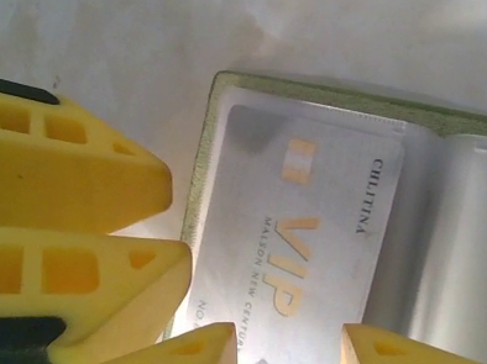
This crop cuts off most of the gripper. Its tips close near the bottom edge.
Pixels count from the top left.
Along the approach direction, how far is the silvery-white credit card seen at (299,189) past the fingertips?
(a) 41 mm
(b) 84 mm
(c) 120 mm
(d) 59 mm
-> a
